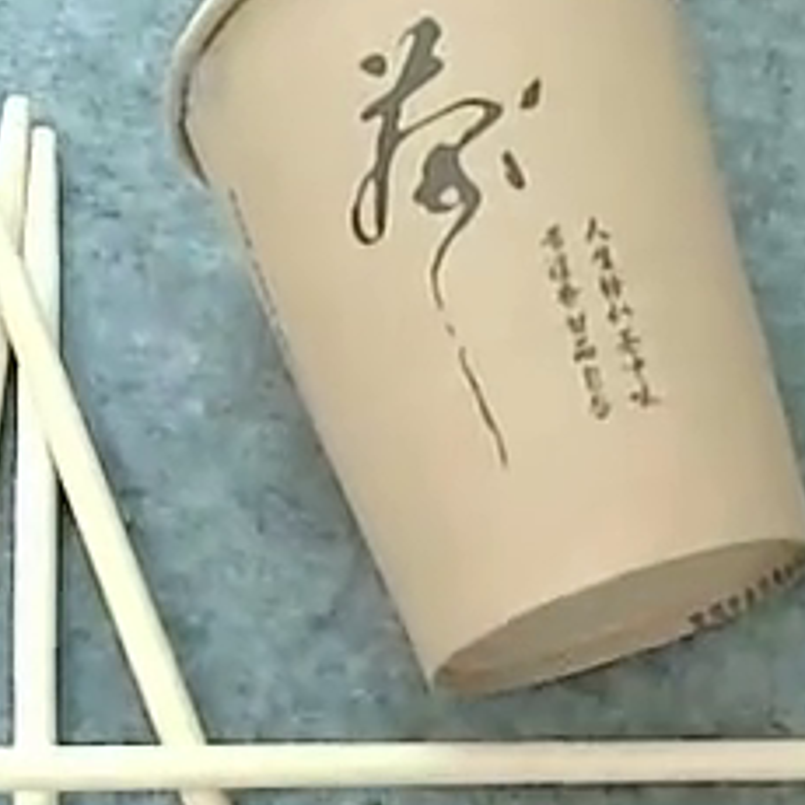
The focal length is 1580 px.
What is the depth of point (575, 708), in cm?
20.3
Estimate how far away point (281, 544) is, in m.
0.198
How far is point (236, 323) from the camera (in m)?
0.206
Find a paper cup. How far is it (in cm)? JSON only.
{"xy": [435, 99], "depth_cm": 16.0}
